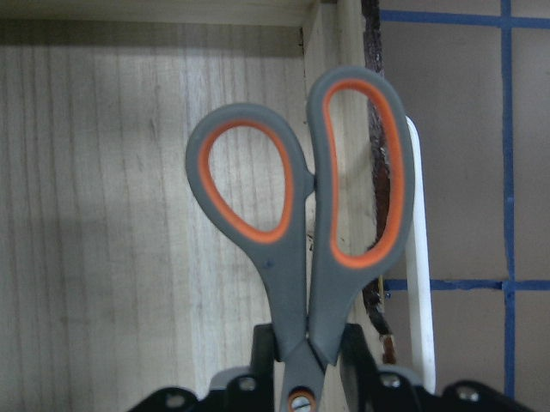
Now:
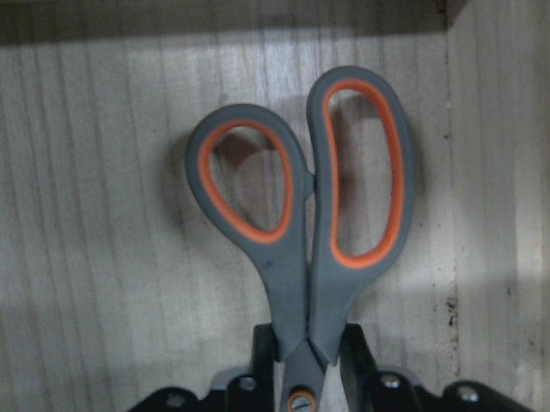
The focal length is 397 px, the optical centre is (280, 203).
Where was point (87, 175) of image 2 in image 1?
[60, 133]
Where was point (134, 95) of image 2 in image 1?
[97, 82]
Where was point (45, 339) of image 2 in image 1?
[17, 248]
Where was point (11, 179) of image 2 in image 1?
[5, 133]
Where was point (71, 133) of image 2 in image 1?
[51, 104]
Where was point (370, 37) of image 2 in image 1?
[255, 57]
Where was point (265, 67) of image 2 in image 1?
[187, 70]
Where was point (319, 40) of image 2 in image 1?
[222, 57]
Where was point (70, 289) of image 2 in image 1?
[39, 212]
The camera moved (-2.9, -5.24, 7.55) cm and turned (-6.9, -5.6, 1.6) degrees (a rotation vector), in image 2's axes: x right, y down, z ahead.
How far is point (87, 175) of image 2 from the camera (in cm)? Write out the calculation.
Same point in image 1: (60, 133)
Lens distortion: small
With the camera's turn undone = (60, 133) rotated by (6.9, 5.6, -1.6) degrees = (101, 93)
Parallax in y = 93 − 175 = -82 px
Pixels from centre = 93 − 203 = -110 px
Depth = (focal length × move down − pixels from centre × move ahead) / parallax = (397 × (-5.24) − (-110) × 7.55) / (-82) = (-2080.28 − (-830.5)) / (-82) = -1249.78 / (-82) = 15.2 cm
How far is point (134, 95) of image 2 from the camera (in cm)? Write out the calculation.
Same point in image 1: (97, 82)
Lens distortion: small
With the camera's turn undone = (97, 82) rotated by (6.9, 5.6, -1.6) degrees = (131, 38)
Parallax in y = 38 − 95 = -57 px
Pixels from centre = 38 − 203 = -165 px
Depth = (focal length × move down − pixels from centre × move ahead) / parallax = (397 × (-5.24) − (-165) × 7.55) / (-57) = (-2080.28 − (-1245.75)) / (-57) = -834.53 / (-57) = 14.6 cm
